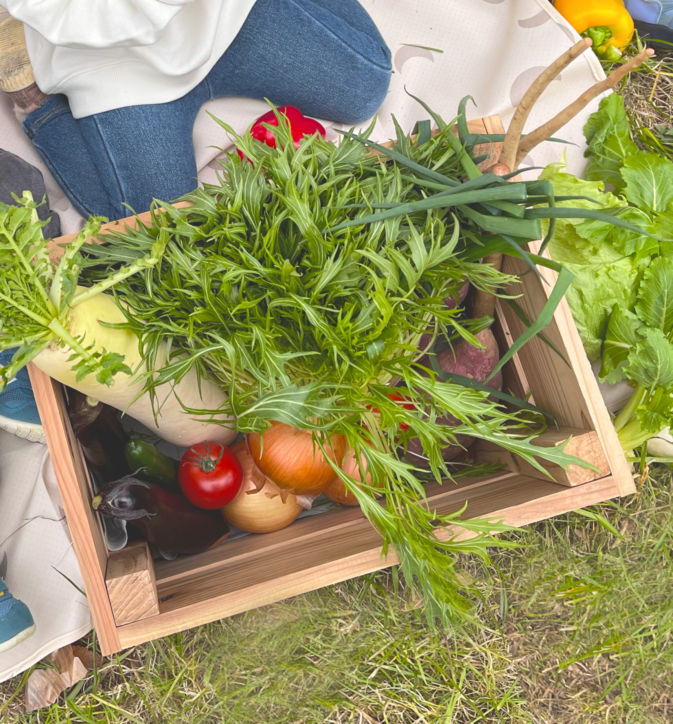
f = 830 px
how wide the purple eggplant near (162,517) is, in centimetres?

5.9 centimeters

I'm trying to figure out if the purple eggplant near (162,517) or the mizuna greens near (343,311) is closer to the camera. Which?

the mizuna greens

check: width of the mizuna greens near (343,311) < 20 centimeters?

no

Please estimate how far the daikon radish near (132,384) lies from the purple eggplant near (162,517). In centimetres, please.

16.1 centimeters

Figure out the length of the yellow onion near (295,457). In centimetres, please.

8.6 centimeters

